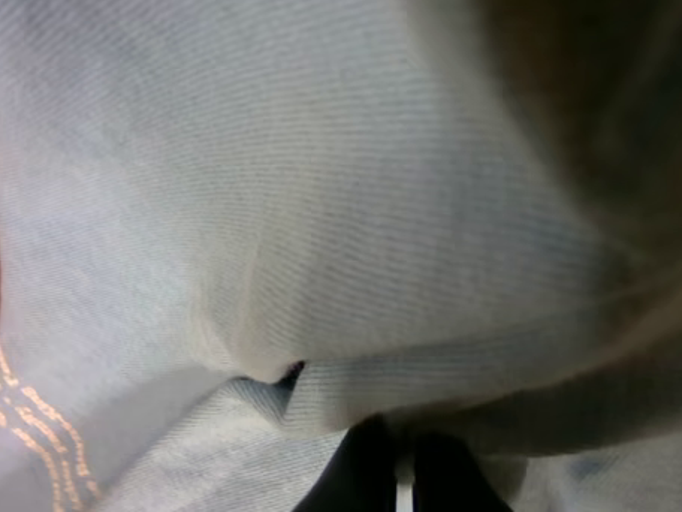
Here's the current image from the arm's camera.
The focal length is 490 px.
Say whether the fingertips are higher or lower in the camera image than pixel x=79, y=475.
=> Higher
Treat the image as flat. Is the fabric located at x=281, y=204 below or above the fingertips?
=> Above
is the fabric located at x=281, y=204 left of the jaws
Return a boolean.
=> True
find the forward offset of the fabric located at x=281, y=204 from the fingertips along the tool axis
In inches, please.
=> 0.4
